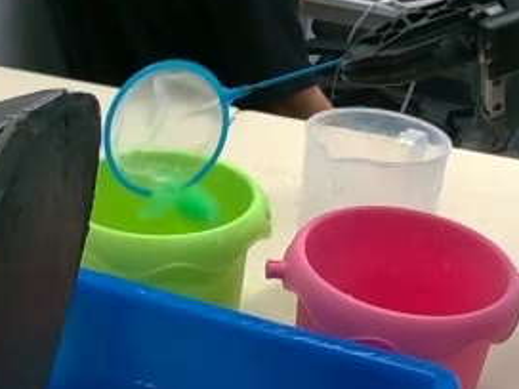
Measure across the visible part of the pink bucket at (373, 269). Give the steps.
True span ≈ 10.4 cm
Endpoints: (306, 227), (489, 344)
Span in the image = sqrt((489 - 306)^2 + (344 - 227)^2) = 217 px
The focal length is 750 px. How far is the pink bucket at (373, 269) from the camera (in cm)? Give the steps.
Depth = focal length * true span / span in the image = 750 * 10.4 / 217 = 35.9 cm
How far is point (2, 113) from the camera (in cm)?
7.7
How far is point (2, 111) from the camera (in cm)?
7.8
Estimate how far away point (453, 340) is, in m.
0.31
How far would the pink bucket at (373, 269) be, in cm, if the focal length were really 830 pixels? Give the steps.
Depth = focal length * true span / span in the image = 830 * 10.4 / 217 = 39.8 cm
